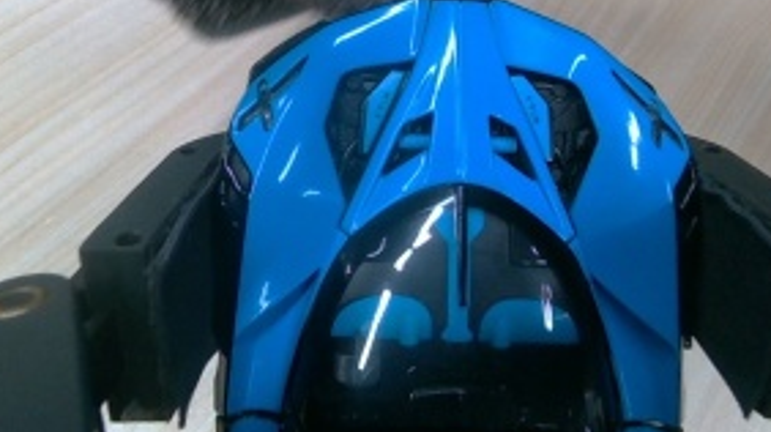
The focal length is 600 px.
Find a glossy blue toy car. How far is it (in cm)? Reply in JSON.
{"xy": [460, 176], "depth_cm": 7.1}
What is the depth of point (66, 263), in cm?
17.4
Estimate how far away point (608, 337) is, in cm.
6.9
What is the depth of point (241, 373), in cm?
6.8
